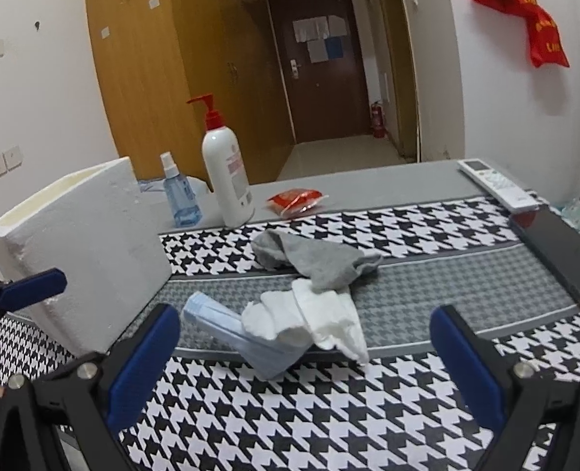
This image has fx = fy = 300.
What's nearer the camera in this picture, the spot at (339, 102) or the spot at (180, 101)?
spot at (180, 101)
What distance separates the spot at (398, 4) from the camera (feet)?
6.2
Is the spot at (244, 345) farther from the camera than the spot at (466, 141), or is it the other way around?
spot at (466, 141)
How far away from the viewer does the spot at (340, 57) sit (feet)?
10.6
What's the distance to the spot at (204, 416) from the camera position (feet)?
0.6
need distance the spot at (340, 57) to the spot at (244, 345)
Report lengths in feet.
12.7
